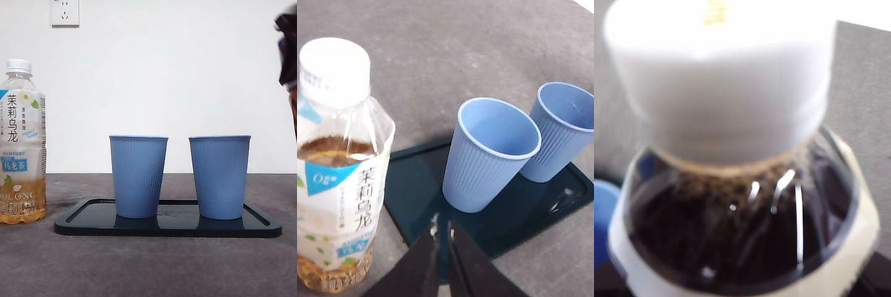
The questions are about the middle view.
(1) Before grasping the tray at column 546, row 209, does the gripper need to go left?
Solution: no
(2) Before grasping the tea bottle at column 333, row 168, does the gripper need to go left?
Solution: yes
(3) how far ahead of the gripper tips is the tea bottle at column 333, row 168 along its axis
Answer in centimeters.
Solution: It's 3.8 cm.
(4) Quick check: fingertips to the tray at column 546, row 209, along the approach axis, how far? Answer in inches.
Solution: 9.7 in.
